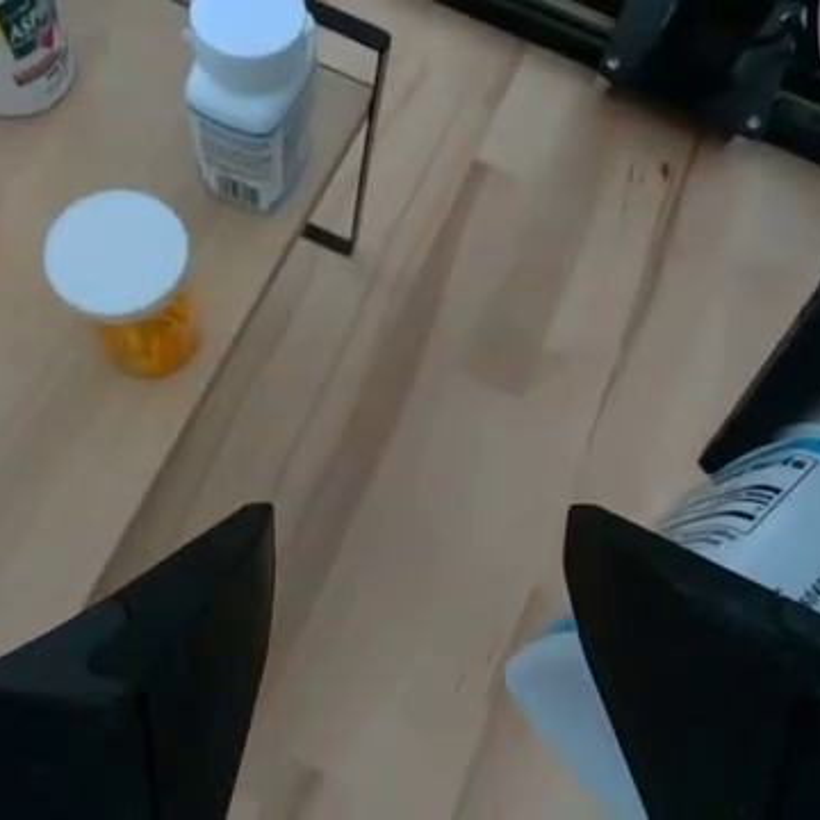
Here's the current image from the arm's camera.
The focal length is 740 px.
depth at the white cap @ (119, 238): 23.4 cm
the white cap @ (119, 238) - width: 4.4 cm
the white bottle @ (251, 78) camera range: 24.9 cm
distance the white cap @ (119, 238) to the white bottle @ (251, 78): 7.2 cm
